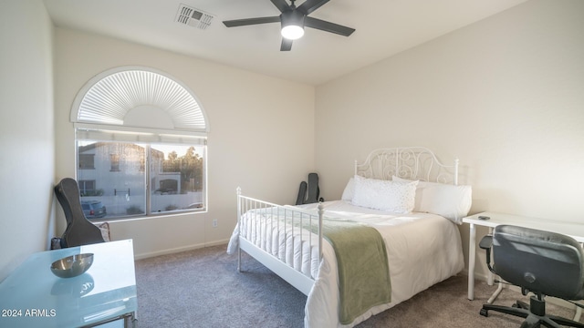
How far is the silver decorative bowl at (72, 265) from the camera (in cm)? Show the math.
Endpoints: (50, 270), (93, 261)
Real size ≈ 23.5 cm
Size in the image = √((93 − 50)² + (270 − 261)²) = 44 px
Focal length ≈ 240 px
Depth = focal length × real size / size in the image = 240 × 23.5 / 44 = 128.2 cm
